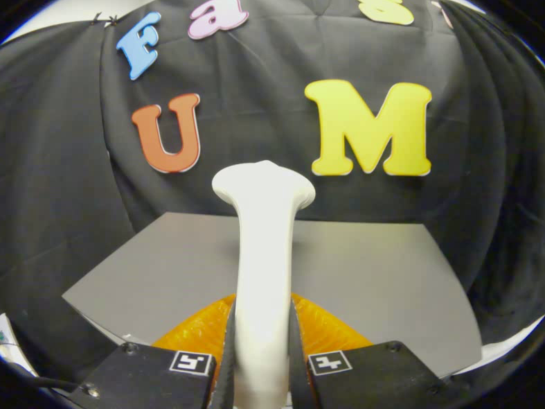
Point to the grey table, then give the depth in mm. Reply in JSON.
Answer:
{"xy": [371, 273], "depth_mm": 265}

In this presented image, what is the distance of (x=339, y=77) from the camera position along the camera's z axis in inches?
19.12

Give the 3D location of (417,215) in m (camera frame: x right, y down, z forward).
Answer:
(0.495, 0.042, 0.641)

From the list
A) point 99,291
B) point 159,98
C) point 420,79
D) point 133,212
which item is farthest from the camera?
point 133,212

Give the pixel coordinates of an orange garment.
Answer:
(326,332)

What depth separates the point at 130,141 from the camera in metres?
0.653

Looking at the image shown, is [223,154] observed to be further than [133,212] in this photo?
No

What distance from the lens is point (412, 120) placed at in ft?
1.673

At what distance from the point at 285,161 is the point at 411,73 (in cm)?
51.5

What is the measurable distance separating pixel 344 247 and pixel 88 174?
877 millimetres

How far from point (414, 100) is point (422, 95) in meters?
0.044

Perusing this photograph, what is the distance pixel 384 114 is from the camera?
0.517m

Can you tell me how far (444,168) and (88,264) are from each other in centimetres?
135.6

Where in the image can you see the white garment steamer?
(264, 245)

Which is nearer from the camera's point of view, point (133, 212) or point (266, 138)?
point (266, 138)

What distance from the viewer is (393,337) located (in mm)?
163

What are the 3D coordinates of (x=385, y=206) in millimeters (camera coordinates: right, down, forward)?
(358, 7, 644)

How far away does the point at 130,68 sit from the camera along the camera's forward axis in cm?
53.5

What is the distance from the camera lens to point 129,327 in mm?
179

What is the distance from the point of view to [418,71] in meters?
0.430

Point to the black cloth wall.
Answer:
(39, 183)
